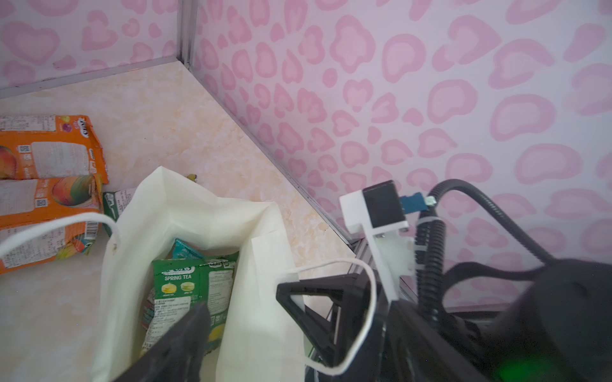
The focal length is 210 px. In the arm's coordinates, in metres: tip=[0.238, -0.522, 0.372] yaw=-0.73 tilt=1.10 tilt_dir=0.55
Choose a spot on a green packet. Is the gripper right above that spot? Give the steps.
Green packet: pixel (190, 281)
Spot straight below the gripper: (194, 328)
Gap right in the picture ≈ -0.031 m
Gap up in the picture ≈ 0.046 m
Picture right, in the arm's axes = (cos(yaw), sin(yaw)) = (cos(-0.73), sin(-0.73)) = (0.745, -0.667)
Picture up, in the arm's axes = (-sin(yaw), cos(yaw)) = (0.667, 0.745)
Move = gap right · picture right + gap up · picture up = -0.031 · (0.745, -0.667) + 0.046 · (0.667, 0.745) = (0.008, 0.055) m
Target = tip + move = (0.238, -0.522) + (0.008, 0.055) = (0.246, -0.467) m
Distance to move = √(0.008² + 0.055²) = 0.056 m
Lined up (within 0.02 m)? 0.056 ≥ 0.02, so no
